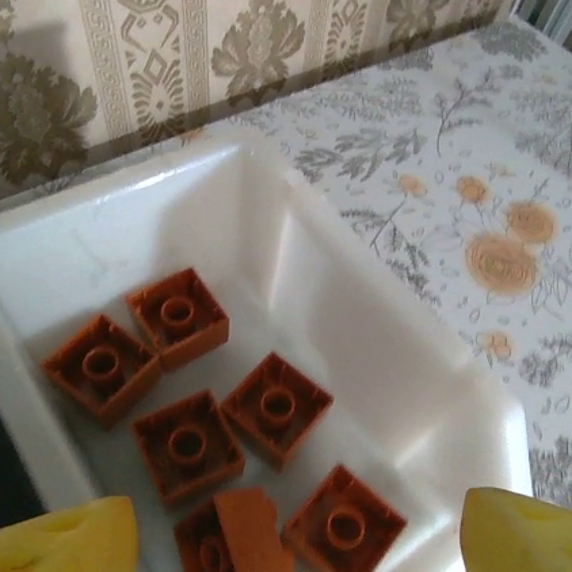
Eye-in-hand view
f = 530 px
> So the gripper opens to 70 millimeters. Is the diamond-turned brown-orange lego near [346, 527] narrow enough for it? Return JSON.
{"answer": true}
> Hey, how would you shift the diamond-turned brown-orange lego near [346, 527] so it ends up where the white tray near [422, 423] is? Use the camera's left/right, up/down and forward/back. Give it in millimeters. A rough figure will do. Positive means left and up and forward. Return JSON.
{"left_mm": -25, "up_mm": 37, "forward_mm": -4}
